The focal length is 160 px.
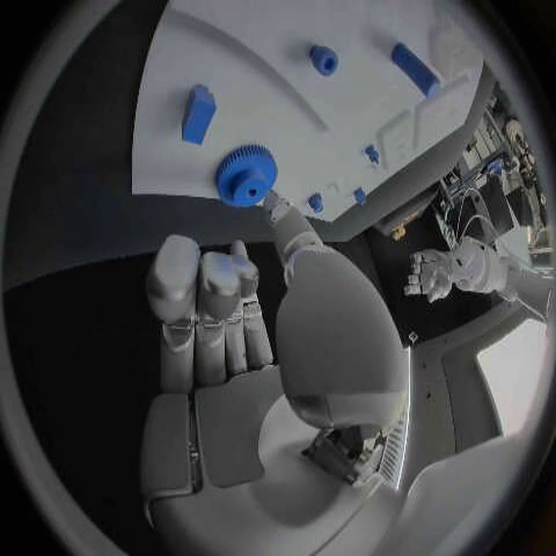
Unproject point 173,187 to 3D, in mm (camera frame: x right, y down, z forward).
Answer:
(-89, -64, 112)

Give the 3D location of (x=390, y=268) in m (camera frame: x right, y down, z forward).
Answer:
(2.203, -0.138, 2.436)

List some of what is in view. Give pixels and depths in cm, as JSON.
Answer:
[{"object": "gear", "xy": [244, 174], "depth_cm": 12.0}]

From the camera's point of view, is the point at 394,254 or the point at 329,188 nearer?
the point at 329,188

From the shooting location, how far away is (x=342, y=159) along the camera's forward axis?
0.169 meters

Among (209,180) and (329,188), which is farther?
(329,188)

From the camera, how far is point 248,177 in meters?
0.120

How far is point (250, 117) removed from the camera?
92mm

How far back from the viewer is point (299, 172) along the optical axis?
0.168 meters

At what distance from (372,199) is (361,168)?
201mm

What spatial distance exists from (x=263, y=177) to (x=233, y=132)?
0.042 metres

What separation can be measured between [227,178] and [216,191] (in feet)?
0.097

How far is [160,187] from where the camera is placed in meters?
0.104

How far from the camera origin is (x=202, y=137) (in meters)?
0.067

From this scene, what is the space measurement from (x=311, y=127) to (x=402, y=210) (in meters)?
1.497

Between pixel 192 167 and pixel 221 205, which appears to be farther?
pixel 221 205

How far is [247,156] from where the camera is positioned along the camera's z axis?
4.39 inches

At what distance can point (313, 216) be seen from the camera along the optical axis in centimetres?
29.5
